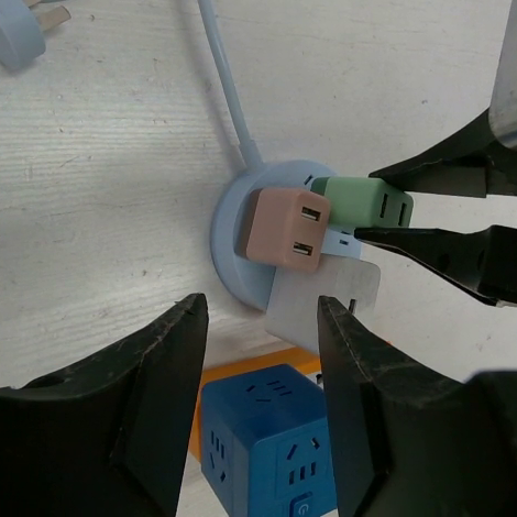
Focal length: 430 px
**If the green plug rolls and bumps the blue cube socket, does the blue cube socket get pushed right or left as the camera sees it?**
left

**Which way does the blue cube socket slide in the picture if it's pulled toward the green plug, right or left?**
right

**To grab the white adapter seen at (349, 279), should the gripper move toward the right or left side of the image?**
right

